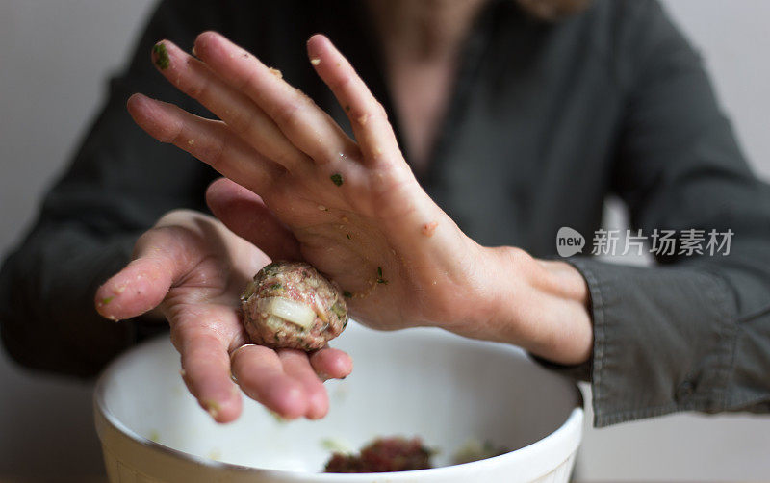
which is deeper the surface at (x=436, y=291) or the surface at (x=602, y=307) The surface at (x=602, y=307).
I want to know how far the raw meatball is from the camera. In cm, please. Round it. Roughly 40 centimetres.
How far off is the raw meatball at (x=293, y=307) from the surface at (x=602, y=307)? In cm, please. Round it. Roughly 14 centimetres.
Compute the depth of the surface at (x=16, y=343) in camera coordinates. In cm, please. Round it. Roughly 57 centimetres.
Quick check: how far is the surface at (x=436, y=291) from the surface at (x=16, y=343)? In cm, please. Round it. Roughly 29 centimetres.
